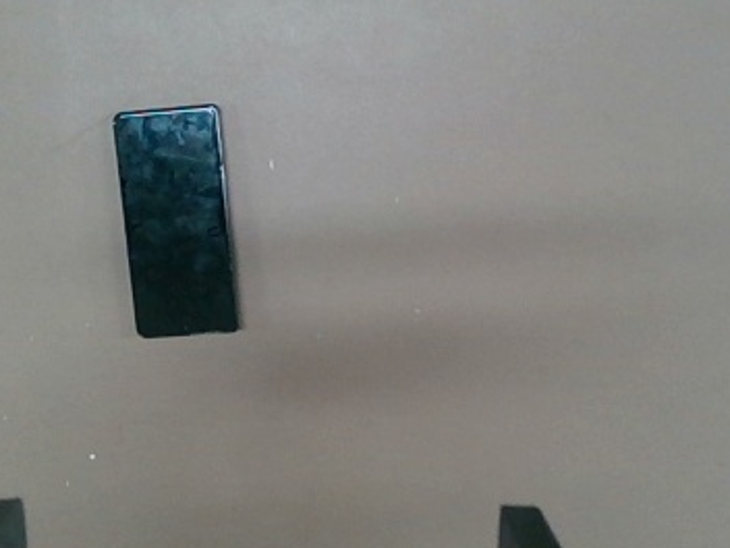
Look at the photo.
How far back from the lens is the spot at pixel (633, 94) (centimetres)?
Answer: 55.1 cm from the camera.
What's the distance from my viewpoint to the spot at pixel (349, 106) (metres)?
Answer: About 0.542 m from the camera.
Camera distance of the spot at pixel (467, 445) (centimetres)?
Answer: Maybe 59.5 cm.
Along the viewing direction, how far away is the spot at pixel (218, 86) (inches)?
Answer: Close to 21.0 in.
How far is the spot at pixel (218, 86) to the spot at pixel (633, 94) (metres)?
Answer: The distance is about 0.283 m.
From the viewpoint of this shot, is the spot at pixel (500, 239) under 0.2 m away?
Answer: no
